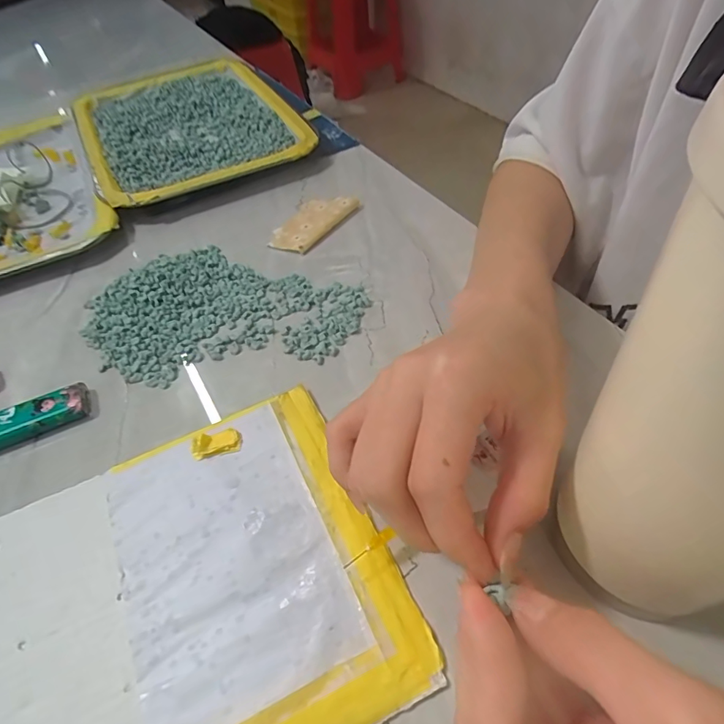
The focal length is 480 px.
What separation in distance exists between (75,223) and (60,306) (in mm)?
107

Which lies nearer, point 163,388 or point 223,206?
point 163,388

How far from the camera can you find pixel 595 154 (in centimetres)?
29.2

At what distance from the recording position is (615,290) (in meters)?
0.293

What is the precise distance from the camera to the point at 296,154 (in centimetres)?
41.7

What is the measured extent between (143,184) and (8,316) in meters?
0.157

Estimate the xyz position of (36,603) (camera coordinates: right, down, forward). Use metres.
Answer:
(-0.140, 0.104, 0.207)

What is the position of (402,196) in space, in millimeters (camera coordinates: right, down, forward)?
(33, -133, 387)

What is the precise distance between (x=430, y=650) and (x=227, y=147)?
17.30 inches

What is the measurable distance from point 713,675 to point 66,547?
0.272m

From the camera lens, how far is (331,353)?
28.9 centimetres

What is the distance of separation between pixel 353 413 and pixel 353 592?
2.92 inches

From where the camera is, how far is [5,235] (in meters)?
0.396

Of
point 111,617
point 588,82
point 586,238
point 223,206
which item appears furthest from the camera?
point 223,206

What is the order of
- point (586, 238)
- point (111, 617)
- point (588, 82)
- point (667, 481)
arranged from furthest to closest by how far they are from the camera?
point (586, 238)
point (588, 82)
point (111, 617)
point (667, 481)

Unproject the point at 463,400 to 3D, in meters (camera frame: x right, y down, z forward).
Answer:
(0.033, 0.012, 0.155)

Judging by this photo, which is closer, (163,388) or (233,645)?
(233,645)

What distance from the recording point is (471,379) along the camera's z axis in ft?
0.515

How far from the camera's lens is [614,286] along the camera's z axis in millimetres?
292

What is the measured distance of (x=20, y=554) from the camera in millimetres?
222

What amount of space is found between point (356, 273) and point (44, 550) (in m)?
0.237

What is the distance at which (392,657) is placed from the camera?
0.602 feet

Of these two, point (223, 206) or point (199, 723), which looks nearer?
point (199, 723)
